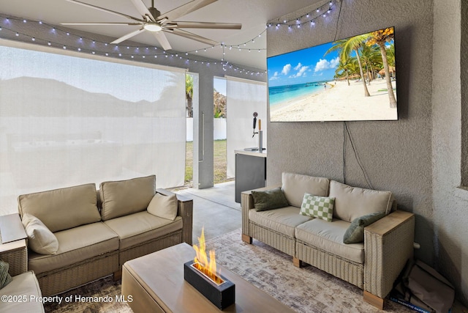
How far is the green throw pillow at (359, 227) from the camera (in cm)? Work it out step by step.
Opposite edges: (343, 242), (385, 213)
True span ≈ 42.6 cm
Span in the image = sqrt((385 - 343)^2 + (242 - 213)^2) = 51 px
Focal length ≈ 270 px
Distance = focal length * true span / span in the image = 270 * 42.6 / 51 = 225.5 cm
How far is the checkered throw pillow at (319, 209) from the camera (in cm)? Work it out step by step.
Opposite edges: (301, 204), (333, 209)
True span ≈ 35.0 cm
Span in the image = sqrt((333 - 301)^2 + (209 - 204)^2) = 32 px
Distance = focal length * true span / span in the image = 270 * 35.0 / 32 = 295.3 cm
